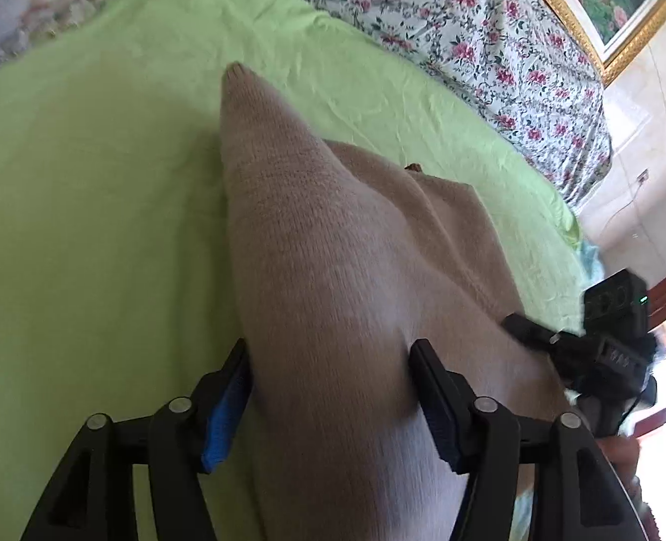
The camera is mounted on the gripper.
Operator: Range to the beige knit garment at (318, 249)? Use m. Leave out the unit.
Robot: 0.114
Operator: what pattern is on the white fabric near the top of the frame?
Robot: It has a floral print with pink-red flowers.
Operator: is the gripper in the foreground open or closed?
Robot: Its jaws are open, with a gap between them.
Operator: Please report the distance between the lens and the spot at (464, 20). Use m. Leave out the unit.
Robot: 0.328
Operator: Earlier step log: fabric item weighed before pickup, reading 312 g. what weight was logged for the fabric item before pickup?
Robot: 312 g
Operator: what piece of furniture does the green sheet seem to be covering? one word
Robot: Bed
